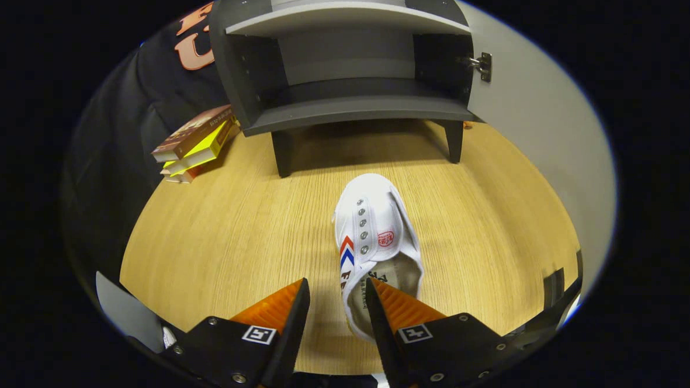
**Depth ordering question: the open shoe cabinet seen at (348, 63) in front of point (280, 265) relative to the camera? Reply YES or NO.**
NO

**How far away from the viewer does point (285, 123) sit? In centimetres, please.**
23.5cm

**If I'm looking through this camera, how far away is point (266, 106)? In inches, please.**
11.2in

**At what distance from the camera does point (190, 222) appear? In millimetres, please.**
278mm

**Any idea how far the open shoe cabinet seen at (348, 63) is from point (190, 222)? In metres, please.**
0.577m

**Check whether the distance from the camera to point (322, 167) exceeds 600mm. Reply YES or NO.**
NO

